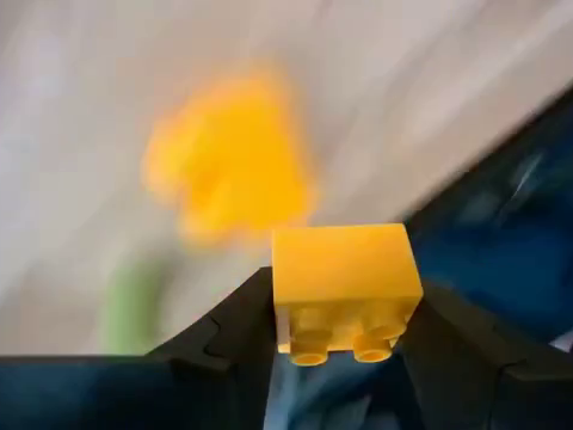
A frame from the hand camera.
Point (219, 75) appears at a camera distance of 17 centimetres.
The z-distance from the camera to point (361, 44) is 18 centimetres.
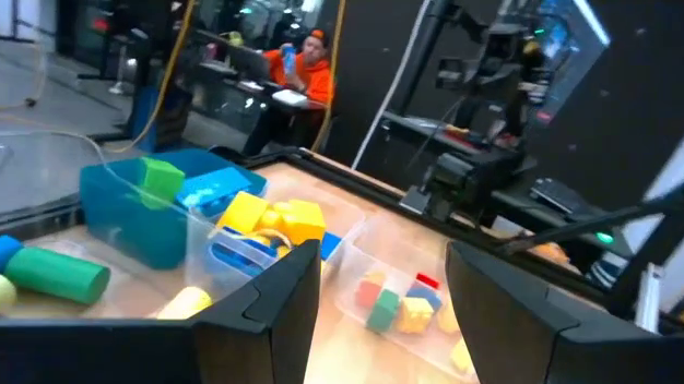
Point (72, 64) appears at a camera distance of 391 centimetres.
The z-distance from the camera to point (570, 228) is 67 centimetres.
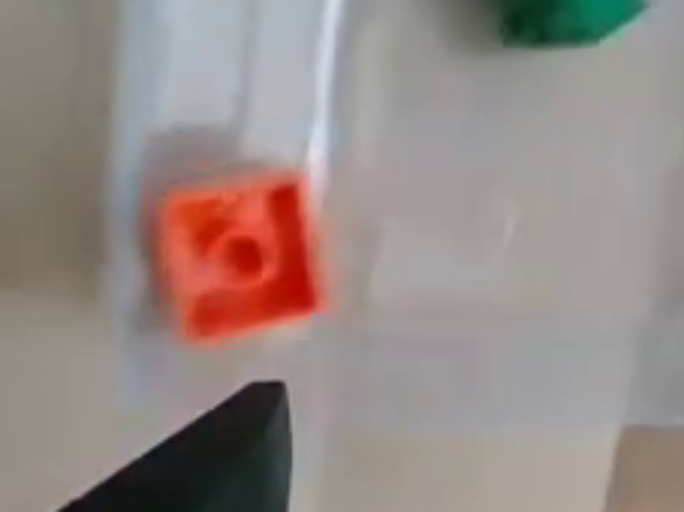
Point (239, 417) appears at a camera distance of 9 centimetres.
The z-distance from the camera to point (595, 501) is 29 centimetres.
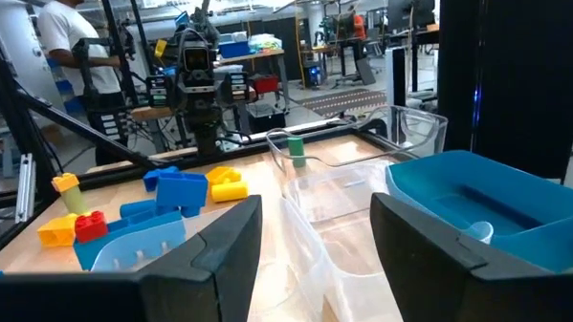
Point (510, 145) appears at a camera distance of 208 centimetres.
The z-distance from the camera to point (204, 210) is 50 centimetres.
